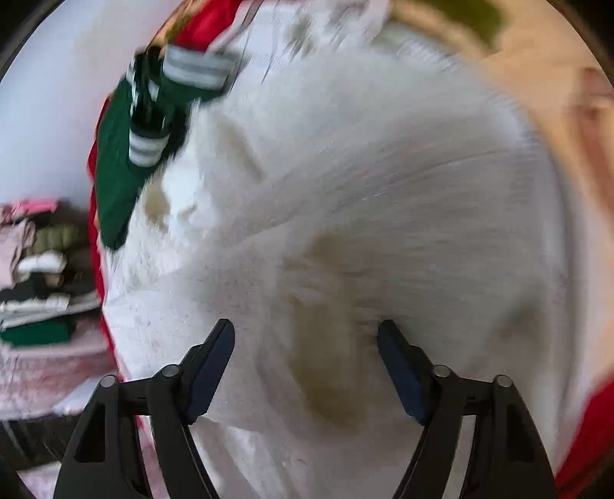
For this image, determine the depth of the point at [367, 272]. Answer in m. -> Roughly 0.123 m from the viewpoint.
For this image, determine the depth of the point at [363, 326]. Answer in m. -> Roughly 0.124 m from the viewpoint.
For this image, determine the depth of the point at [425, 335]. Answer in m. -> Roughly 0.108 m from the viewpoint.
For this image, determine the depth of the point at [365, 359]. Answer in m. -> Roughly 0.122 m from the viewpoint.
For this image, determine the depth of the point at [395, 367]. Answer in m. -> Roughly 0.090 m from the viewpoint.
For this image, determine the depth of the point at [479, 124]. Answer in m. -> Roughly 0.083 m from the viewpoint.
